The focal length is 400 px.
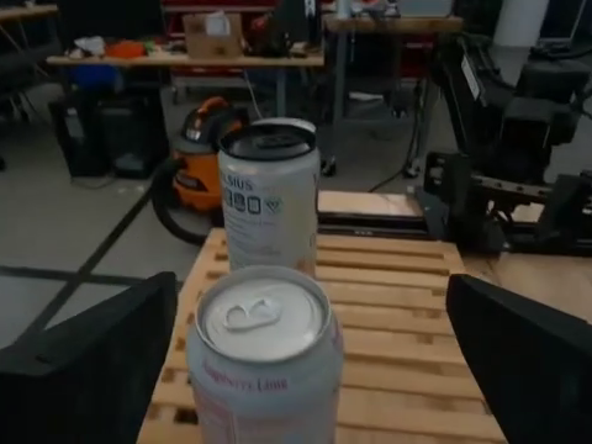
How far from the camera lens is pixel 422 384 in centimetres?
26.9

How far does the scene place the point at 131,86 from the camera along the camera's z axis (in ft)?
9.05

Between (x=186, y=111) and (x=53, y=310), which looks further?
(x=186, y=111)

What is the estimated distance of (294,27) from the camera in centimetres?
263.1

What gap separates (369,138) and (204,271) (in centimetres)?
317.1

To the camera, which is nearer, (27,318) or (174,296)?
(174,296)

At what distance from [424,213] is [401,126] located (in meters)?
3.05

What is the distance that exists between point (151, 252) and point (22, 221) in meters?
0.94

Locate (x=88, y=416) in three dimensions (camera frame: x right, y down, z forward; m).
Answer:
(-0.034, 0.031, 0.063)

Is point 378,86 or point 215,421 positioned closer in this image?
point 215,421

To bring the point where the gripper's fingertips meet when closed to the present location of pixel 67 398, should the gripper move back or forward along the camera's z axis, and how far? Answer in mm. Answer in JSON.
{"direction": "back", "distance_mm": 52}

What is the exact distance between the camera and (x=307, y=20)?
8.699 ft

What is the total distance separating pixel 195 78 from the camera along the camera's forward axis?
13.385ft

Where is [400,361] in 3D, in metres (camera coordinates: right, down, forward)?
(0.074, 0.100, 0.285)

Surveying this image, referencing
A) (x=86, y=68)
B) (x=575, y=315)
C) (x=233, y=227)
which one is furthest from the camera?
(x=86, y=68)

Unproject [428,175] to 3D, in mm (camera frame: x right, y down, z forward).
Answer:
(161, -56, 490)

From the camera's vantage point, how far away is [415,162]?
2979mm

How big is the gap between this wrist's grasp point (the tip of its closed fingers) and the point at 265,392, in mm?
53

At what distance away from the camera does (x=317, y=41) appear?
2.73m

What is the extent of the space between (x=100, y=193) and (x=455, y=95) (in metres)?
2.57

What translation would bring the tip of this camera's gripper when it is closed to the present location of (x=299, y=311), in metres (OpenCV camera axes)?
(-0.006, 0.016, 0.051)

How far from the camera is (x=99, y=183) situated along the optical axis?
2.81 meters

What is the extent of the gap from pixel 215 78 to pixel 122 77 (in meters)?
1.45

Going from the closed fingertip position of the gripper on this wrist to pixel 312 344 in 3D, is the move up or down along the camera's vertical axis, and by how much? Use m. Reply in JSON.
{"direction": "down", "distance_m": 0.025}

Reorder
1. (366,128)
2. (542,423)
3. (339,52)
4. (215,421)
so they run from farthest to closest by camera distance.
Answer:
(366,128) → (339,52) → (215,421) → (542,423)

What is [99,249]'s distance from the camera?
2.14m

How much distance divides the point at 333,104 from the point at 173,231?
1.50m
